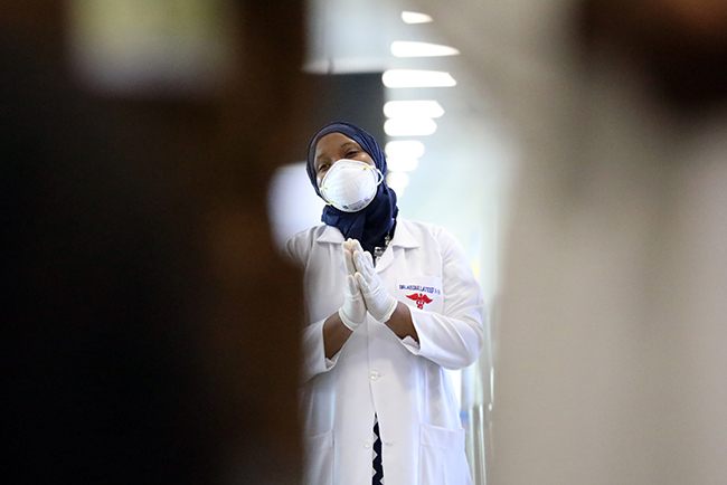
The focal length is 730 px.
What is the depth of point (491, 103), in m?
1.803
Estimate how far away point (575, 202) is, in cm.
182.4
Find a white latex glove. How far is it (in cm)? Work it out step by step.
Pixel: (351, 297)
Opposite edges: (345, 247), (353, 330)
Size in pixels = sqrt((353 - 345)^2 + (330 - 247)^2) = 83 px
True size ≈ 19.4 cm
Depth = focal length * true size / size in pixels = 730 * 19.4 / 83 = 170.6 cm
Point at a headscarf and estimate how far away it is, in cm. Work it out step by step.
Pixel: (375, 210)
Opposite edges: (337, 122), (373, 254)
Size in pixels = sqrt((373 - 337)^2 + (254 - 122)^2) = 137 px
True size ≈ 32.8 cm
Depth = focal length * true size / size in pixels = 730 * 32.8 / 137 = 174.8 cm
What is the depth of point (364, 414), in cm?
174.1
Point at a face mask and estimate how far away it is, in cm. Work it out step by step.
Pixel: (350, 184)
Opposite edges: (321, 195), (381, 174)
Size in pixels = sqrt((381 - 321)^2 + (195 - 174)^2) = 64 px
True size ≈ 14.7 cm
Depth = focal length * true size / size in pixels = 730 * 14.7 / 64 = 167.7 cm
